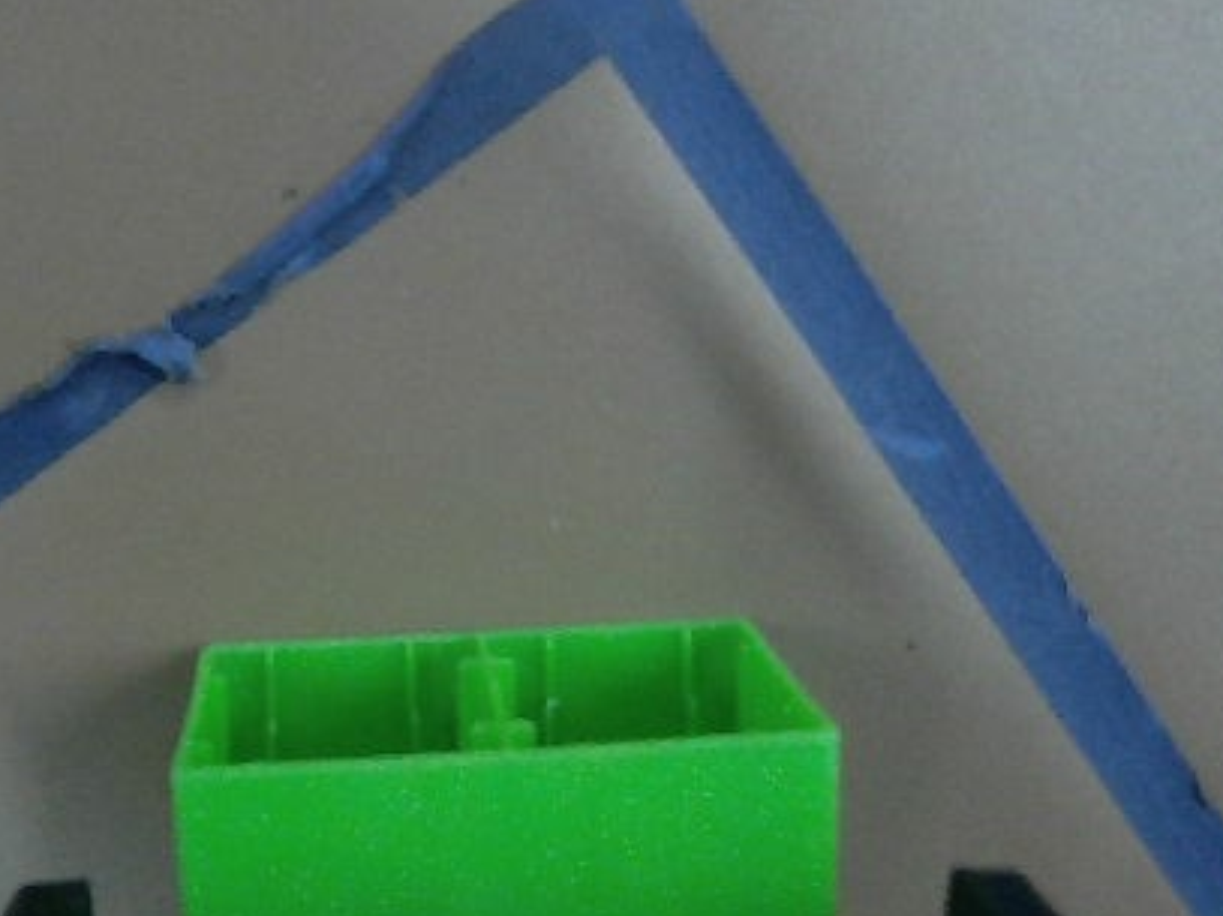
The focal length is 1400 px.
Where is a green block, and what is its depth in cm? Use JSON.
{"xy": [506, 863], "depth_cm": 13.1}
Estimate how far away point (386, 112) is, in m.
0.148
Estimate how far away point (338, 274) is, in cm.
15.1
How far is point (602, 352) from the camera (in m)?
0.154
